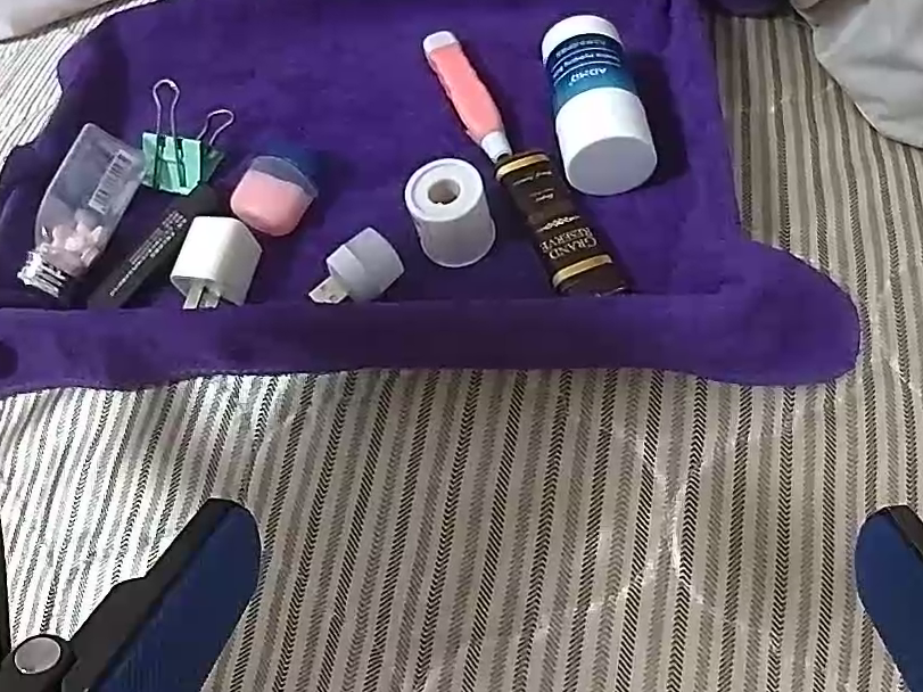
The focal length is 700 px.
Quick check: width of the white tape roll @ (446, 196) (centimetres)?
About 2.8 cm.
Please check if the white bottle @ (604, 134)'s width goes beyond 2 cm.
Yes.
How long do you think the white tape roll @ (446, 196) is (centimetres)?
About 4.1 cm.
